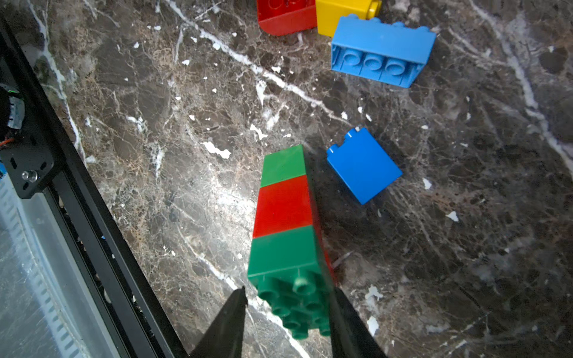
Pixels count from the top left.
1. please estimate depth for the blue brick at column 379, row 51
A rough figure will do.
It's about 14 cm away.
